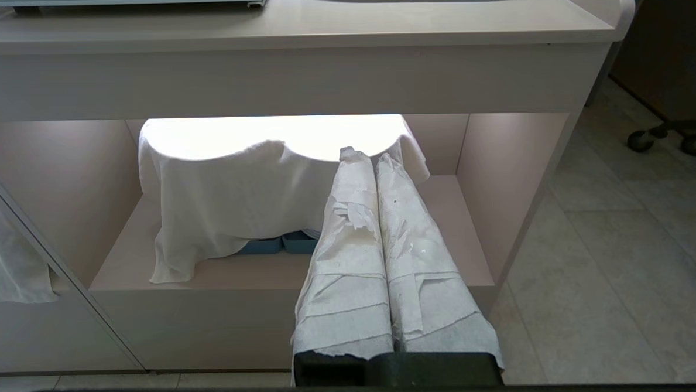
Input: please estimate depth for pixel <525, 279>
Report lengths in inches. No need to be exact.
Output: 49 in
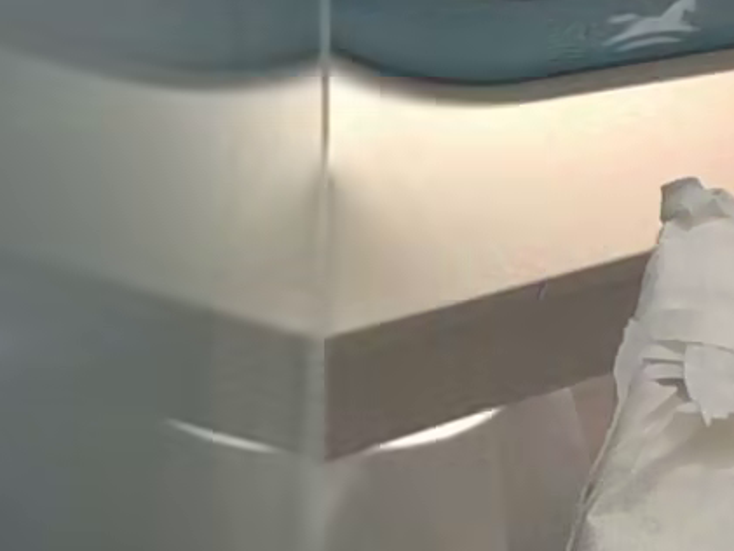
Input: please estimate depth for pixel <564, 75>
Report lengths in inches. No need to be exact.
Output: 24 in
